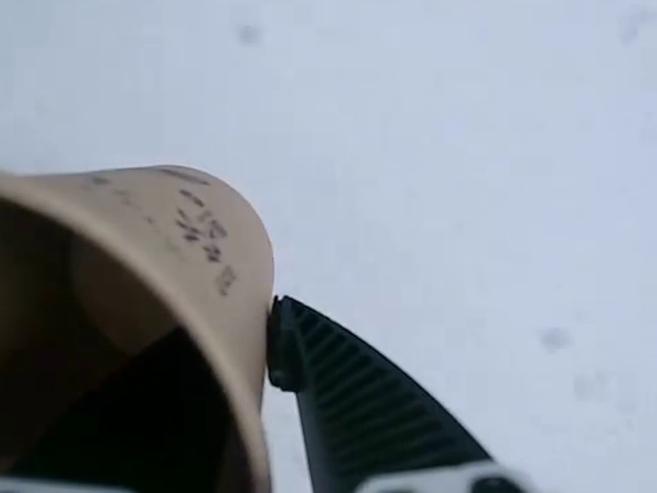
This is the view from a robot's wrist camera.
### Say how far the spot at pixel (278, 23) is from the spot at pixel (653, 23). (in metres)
0.199

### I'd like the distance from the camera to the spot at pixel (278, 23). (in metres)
0.306

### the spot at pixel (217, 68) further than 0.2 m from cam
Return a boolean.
True

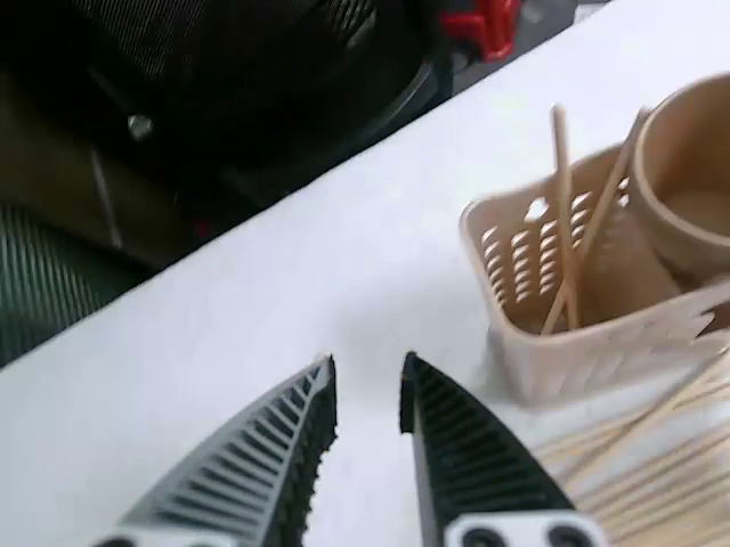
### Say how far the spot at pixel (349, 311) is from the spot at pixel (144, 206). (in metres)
0.996

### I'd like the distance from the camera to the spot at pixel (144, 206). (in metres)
1.232

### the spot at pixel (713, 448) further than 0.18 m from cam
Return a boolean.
True

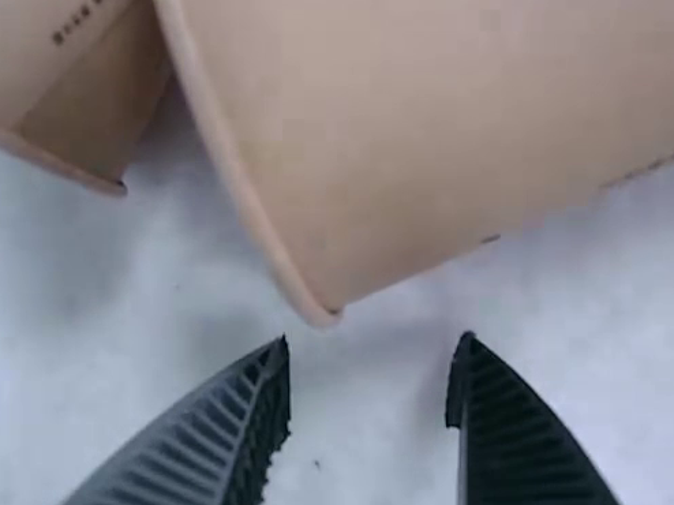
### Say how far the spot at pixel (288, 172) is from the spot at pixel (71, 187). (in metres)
0.102

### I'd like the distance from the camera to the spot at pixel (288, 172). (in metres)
0.072

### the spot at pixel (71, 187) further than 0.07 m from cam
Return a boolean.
True

